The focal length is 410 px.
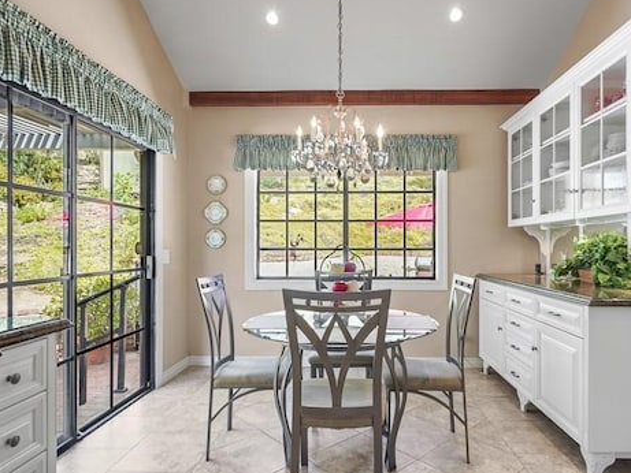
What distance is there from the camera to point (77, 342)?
280cm

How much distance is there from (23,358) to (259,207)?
117 inches

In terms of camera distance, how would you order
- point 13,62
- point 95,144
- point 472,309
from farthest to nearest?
point 472,309 → point 95,144 → point 13,62

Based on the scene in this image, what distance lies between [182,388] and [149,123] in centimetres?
223

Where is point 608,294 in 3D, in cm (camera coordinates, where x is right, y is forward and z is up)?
(162, 214, -32)

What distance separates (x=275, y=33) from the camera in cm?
361

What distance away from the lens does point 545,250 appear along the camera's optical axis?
3.63 metres

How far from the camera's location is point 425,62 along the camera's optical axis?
3.74 m

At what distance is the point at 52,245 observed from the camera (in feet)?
8.60

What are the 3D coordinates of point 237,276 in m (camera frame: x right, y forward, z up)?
(-0.77, 4.23, -0.41)

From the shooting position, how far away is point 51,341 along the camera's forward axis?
155 cm

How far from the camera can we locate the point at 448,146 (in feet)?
13.0

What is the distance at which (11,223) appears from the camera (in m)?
2.32

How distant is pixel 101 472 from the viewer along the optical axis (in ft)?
7.59

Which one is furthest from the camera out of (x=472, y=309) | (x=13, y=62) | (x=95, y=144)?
(x=472, y=309)

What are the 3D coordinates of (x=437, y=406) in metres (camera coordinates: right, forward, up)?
(0.94, 3.06, -1.31)

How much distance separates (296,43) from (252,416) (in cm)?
307

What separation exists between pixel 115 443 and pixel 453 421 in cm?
216

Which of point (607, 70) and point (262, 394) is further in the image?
point (262, 394)

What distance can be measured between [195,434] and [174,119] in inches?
109

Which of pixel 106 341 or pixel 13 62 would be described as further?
pixel 106 341

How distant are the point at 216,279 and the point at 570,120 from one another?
2695 mm

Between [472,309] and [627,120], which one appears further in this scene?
[472,309]
